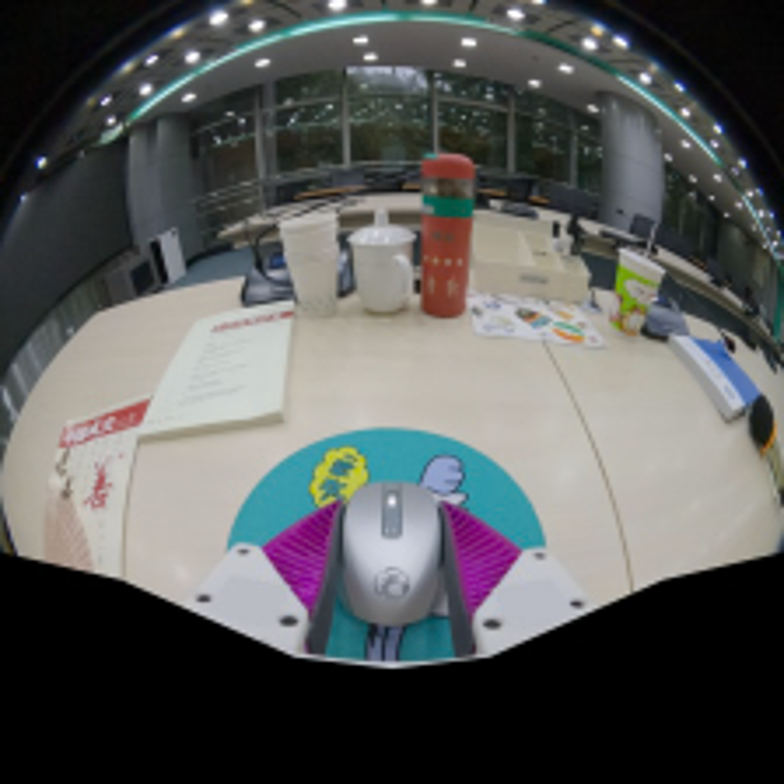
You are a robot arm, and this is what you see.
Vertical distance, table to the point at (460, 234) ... 118mm
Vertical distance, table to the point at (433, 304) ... 18mm
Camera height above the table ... 201mm
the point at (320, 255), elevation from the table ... 92mm
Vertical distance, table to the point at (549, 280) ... 35mm
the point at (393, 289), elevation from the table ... 43mm
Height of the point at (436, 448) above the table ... 0mm
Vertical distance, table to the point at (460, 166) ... 208mm
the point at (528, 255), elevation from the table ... 64mm
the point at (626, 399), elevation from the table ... 0mm
